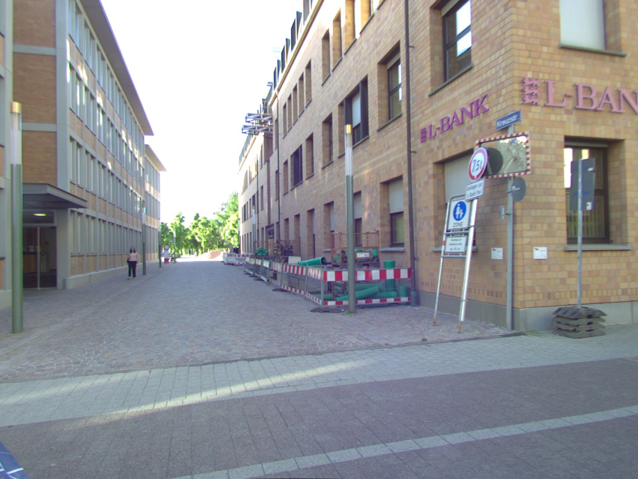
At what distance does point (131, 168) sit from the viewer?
108ft

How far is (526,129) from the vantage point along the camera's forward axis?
6.78 meters

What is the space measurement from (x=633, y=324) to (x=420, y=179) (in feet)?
17.2

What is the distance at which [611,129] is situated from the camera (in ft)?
26.3

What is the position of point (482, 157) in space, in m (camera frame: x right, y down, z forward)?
(2.95, -1.44, 7.36)

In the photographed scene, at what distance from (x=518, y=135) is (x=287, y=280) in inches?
414

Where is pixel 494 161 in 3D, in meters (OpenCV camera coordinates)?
(3.15, -1.37, 7.34)

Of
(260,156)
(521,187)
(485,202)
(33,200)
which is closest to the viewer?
(521,187)

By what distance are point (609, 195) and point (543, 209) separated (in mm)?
2047

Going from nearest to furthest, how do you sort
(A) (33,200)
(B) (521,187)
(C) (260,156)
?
(B) (521,187) < (A) (33,200) < (C) (260,156)

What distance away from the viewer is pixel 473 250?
24.2 feet

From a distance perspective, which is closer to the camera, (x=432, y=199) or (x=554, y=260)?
(x=554, y=260)

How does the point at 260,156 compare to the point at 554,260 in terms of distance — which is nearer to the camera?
the point at 554,260

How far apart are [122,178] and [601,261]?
29180mm

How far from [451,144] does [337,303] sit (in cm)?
451

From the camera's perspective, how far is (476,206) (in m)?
7.49

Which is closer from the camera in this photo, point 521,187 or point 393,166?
point 521,187

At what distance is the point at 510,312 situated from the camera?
7595mm

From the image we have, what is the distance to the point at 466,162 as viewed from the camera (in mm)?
9200

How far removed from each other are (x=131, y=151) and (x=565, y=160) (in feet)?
108

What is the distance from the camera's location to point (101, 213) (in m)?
22.6

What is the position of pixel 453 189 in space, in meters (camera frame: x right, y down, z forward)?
(3.20, -1.17, 9.70)

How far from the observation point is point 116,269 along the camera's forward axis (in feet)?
87.2
